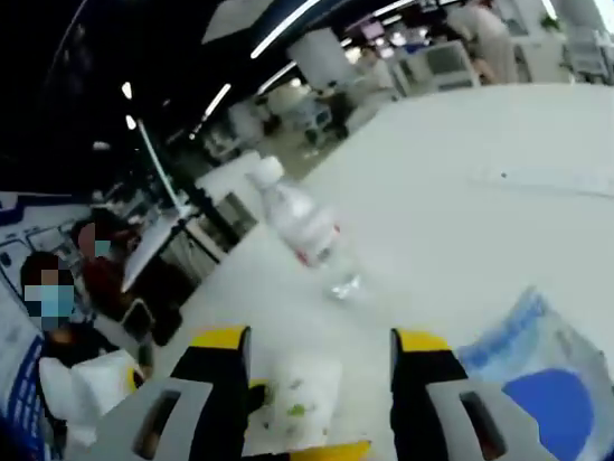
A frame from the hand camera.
### Is point (x=159, y=175) in excess of 30 cm from the lens?
Yes.

### In this picture, how far from the camera is point (x=384, y=162)?
Approx. 48.3 cm.

### distance from camera to point (x=255, y=316)?
Approx. 33.1 cm.

### distance camera point (x=360, y=35)
Approx. 239.1 cm.

